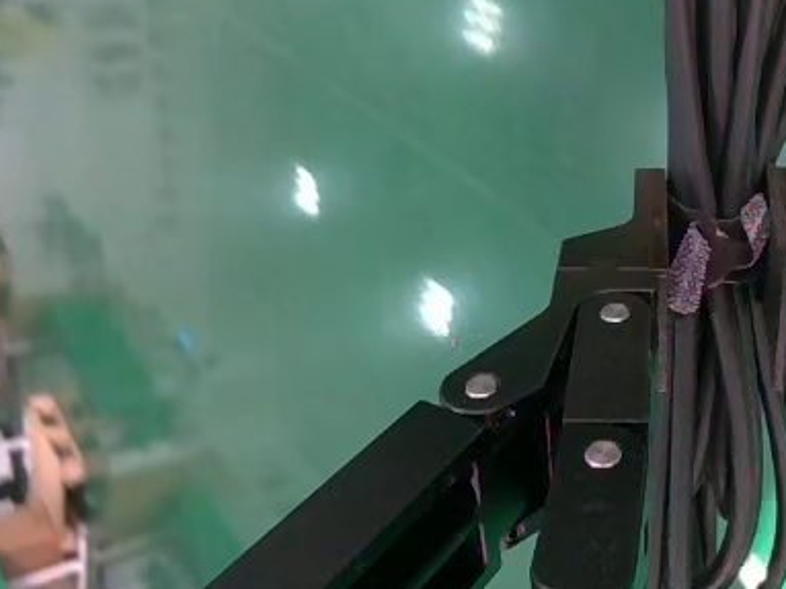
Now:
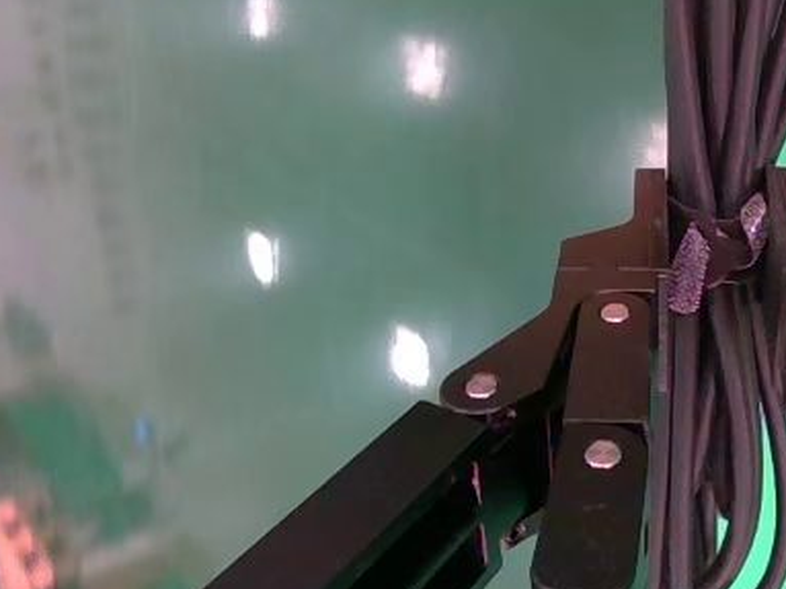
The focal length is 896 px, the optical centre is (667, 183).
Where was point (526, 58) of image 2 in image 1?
out of view
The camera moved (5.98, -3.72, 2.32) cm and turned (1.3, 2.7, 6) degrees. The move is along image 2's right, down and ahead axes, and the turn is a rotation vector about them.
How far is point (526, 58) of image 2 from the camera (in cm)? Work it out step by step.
Same point in image 1: out of view, so can't triangulate
Depth ≈ 48.6 cm
